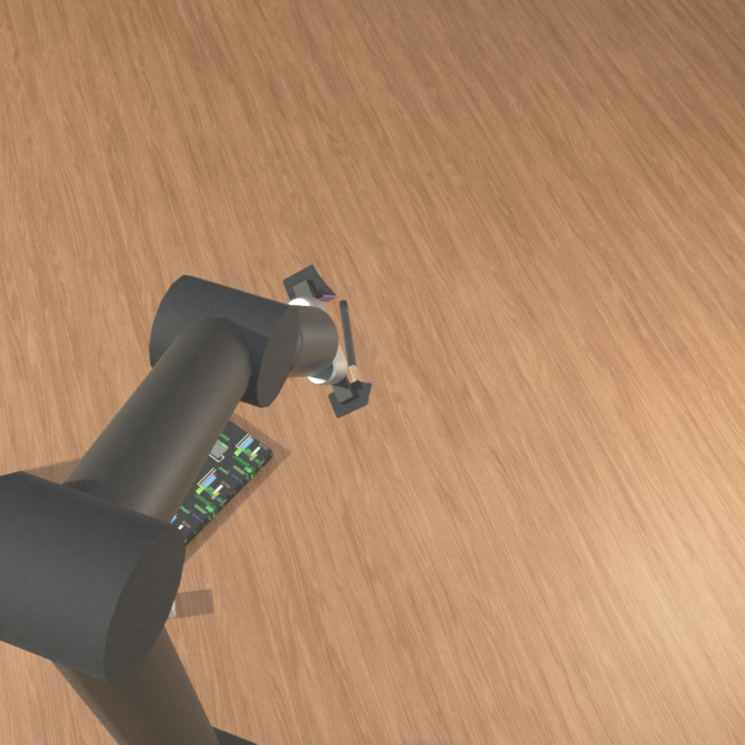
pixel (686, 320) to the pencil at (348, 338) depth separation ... 1.4 ft.
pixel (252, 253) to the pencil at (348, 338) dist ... 1.8 ft.
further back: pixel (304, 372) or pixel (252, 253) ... Pixel (252, 253).
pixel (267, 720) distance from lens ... 3.8 ft.
